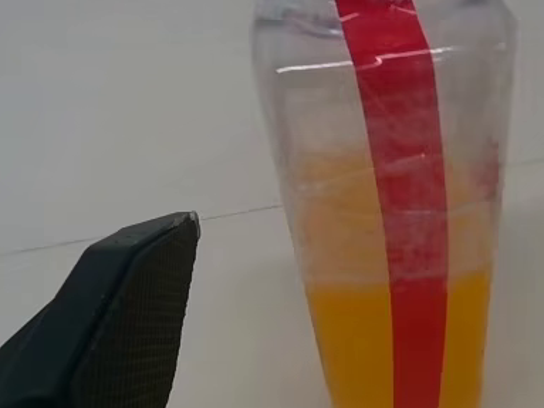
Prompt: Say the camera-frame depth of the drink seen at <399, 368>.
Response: 5.1 inches

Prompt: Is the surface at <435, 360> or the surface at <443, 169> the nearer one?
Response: the surface at <443, 169>

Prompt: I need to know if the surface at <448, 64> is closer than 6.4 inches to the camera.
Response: yes

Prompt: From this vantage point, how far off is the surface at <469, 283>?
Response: 4.5 inches

